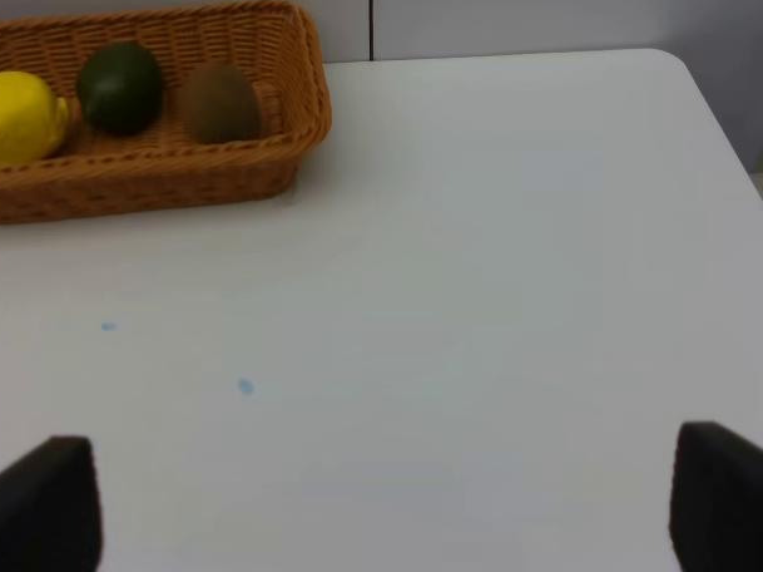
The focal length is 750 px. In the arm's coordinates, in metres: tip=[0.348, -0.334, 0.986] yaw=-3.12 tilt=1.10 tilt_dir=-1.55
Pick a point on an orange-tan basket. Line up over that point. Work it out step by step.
Orange-tan basket: pixel (102, 173)
Spot straight below the gripper: below the image
Error right in the image ≈ -0.167 m
Error up in the image ≈ 0.308 m
Image right, in the arm's axes = (cos(yaw), sin(yaw)) = (cos(-3.12), sin(-3.12)) = (-1.000, -0.022)
Image up, in the arm's axes = (-sin(yaw), cos(yaw)) = (0.022, -1.000)
Move = error right · image right + error up · image up = -0.167 · (-1.000, -0.022) + 0.308 · (0.022, -1.000) = (0.174, -0.304) m
New position = tip + move = (0.348, -0.334) + (0.174, -0.304) = (0.522, -0.638) m
Length of the move = √(0.174² + (-0.304)²) = 0.350 m
Lined up already (within 0.02 m)? 0.350 ≥ 0.02, so no
